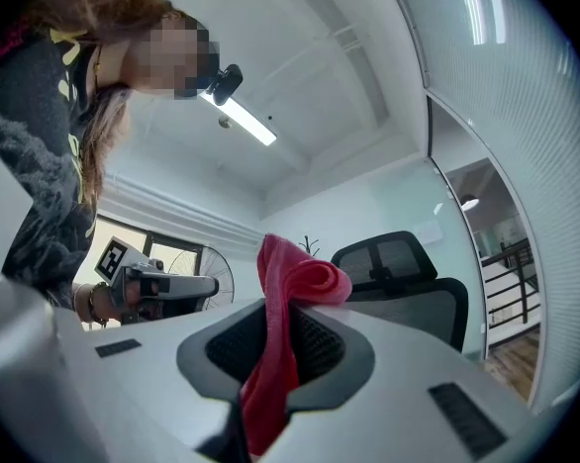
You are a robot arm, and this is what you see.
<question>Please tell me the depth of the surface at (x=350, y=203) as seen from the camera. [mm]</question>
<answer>2008 millimetres or so.</answer>
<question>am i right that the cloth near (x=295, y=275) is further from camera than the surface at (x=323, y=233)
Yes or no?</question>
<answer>No</answer>
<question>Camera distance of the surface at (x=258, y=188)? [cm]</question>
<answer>I'd say 340.8 centimetres.</answer>
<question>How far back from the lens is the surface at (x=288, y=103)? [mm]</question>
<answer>It's roughly 1803 millimetres from the lens.</answer>
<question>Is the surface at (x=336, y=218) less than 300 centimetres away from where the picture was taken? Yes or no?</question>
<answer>Yes</answer>
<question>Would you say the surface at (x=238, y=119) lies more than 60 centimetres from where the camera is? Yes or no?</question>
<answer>Yes</answer>
